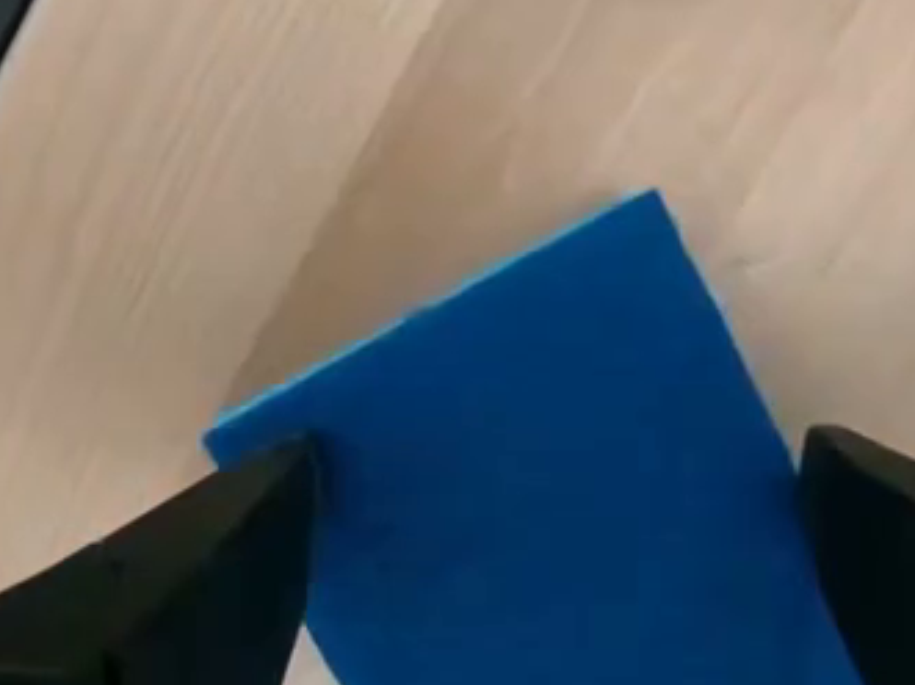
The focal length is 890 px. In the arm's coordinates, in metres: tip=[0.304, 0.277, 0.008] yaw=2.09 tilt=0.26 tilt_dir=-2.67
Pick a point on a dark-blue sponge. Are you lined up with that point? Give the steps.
Dark-blue sponge: pixel (543, 473)
Spot straight below the gripper: (551, 462)
Gap right in the image ≈ -0.002 m
Gap up in the image ≈ 0.001 m
Image right, in the arm's axes = (cos(yaw), sin(yaw)) = (cos(2.09), sin(2.09)) = (-0.496, 0.868)
Image up, in the arm's axes = (-sin(yaw), cos(yaw)) = (-0.868, -0.496)
Move = gap right × image right + gap up × image up = -0.002 × (-0.496, 0.868) + 0.001 × (-0.868, -0.496) = (0.000, -0.002) m
Target = tip + move = (0.304, 0.277) + (0.000, -0.002) = (0.304, 0.275) m
Length of the move = √(0.000² + (-0.002)²) = 0.002 m
Lined up (within 0.02 m)? 0.002 < 0.02, so yes
